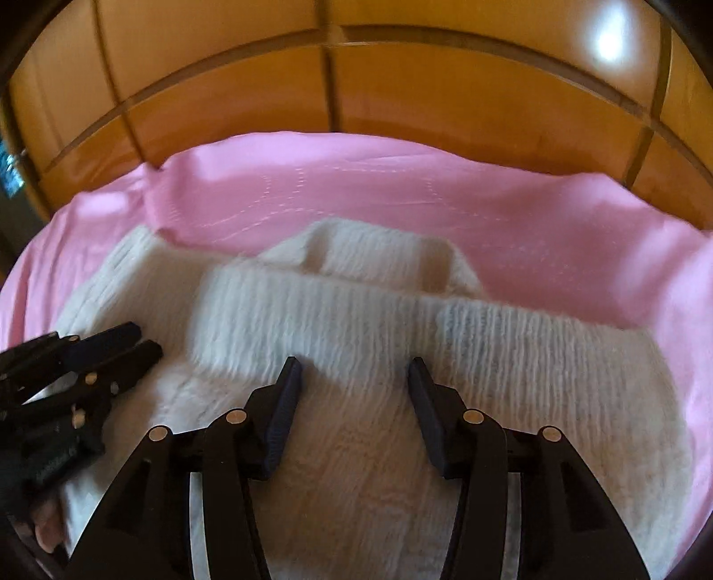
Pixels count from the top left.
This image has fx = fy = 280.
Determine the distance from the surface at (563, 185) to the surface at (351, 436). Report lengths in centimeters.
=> I'd say 25.5 cm.
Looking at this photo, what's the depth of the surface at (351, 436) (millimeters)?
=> Looks like 95 mm.
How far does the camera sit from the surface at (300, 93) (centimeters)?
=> Maybe 26.6 cm.
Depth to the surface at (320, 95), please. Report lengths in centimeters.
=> I'd say 26.6 cm.
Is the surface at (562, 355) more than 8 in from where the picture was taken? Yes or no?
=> no
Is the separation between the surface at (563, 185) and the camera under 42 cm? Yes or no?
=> yes
